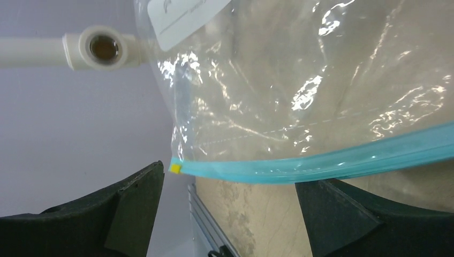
Q1. Suppose the teal-blue zipper at (421, 147) were carried across to the other side of the gripper. Would the gripper then be to the left of it, as the camera sees it?
A1. No.

Q2. If a plan requires the teal-blue zipper at (421, 147) to be right of the gripper in the camera view, is that requirement met?
A2. Yes.

